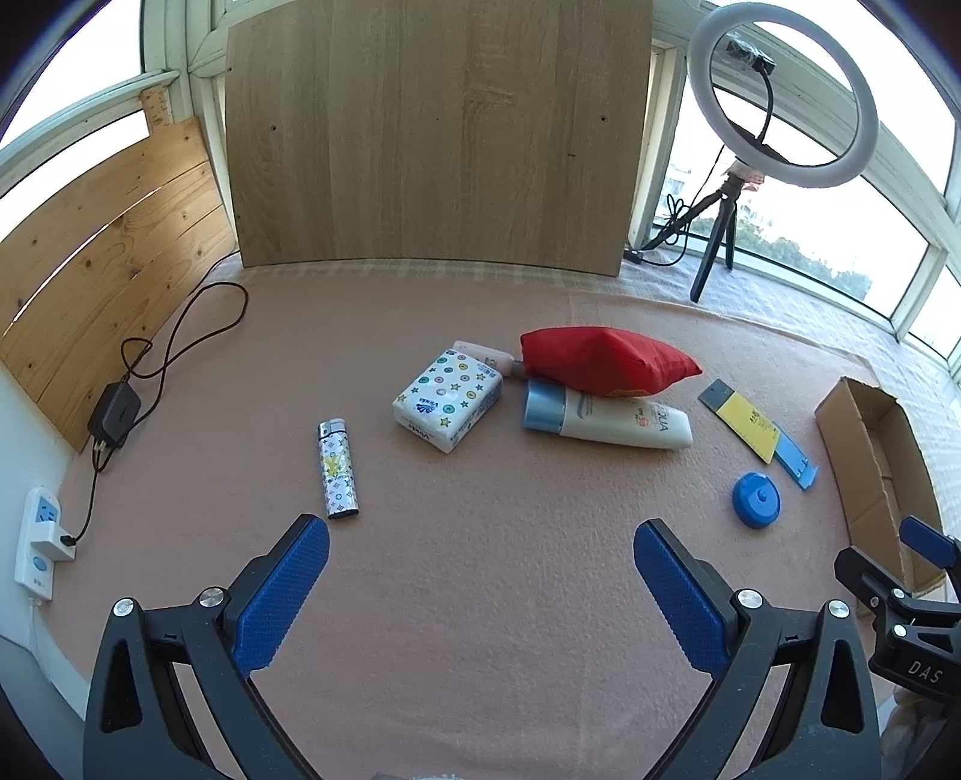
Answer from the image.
How far does the camera sit from the patterned lighter?
[1] 25.0 centimetres
[2] 11.7 centimetres
[3] 5.5 centimetres
Answer:
[1]
How far does the camera sit from the wooden board?
[1] 59.0 centimetres
[2] 34.0 centimetres
[3] 177.7 centimetres
[4] 102.4 centimetres
Answer:
[2]
How far does the camera sit from the white sunscreen tube?
[1] 15.6 centimetres
[2] 26.8 centimetres
[3] 9.1 centimetres
[4] 5.3 centimetres
Answer:
[2]
How far does the camera sit from the red pouch?
[1] 24.1 centimetres
[2] 11.4 centimetres
Answer:
[1]
How far does the camera sit from the tissue pack?
[1] 27.0 centimetres
[2] 58.5 centimetres
Answer:
[1]
Planning a pinch grasp on the tissue pack: how wide is it?
[1] 2.8 centimetres
[2] 7.9 centimetres
[3] 4.7 centimetres
[4] 13.1 centimetres
Answer:
[2]
How distant is the white sunscreen tube at (x=606, y=416) from the patterned lighter at (x=337, y=470)?
[1] 9.8 centimetres
[2] 4.7 centimetres
[3] 20.2 centimetres
[4] 2.3 centimetres
Answer:
[3]
